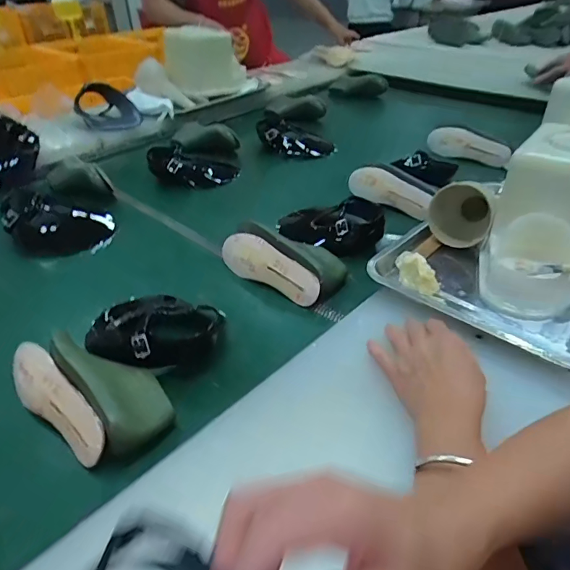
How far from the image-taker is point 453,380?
0.39 meters

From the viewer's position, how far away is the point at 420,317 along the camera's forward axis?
1.742 ft

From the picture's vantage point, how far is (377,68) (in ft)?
5.09

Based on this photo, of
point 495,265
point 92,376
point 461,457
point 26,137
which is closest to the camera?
point 461,457

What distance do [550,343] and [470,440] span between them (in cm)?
21.8

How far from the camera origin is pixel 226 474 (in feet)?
1.34

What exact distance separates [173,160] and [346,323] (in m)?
0.61

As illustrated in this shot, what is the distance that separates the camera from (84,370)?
1.538 feet

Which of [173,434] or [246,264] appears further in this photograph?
[246,264]

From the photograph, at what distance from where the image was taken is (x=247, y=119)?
4.568 feet

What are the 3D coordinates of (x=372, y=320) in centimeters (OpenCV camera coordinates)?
(10.5, 4.3, 54.0)

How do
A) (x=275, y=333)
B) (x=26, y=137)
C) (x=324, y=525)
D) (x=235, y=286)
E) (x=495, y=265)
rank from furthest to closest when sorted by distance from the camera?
(x=26, y=137), (x=235, y=286), (x=275, y=333), (x=495, y=265), (x=324, y=525)

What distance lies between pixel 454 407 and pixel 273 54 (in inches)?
80.05

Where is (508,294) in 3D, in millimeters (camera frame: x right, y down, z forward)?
(262, 11, 529)

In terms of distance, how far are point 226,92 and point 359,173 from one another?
653 mm

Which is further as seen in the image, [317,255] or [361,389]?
[317,255]

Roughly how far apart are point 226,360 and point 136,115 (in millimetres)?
938

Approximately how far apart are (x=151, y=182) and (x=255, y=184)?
0.778 ft

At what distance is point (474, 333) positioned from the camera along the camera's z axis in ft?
1.68

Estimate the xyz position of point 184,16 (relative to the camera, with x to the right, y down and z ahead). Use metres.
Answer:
(-0.336, -0.902, 1.514)

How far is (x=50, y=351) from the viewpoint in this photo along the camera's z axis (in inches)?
19.18

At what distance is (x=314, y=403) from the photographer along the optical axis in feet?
1.58

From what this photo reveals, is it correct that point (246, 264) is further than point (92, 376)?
Yes
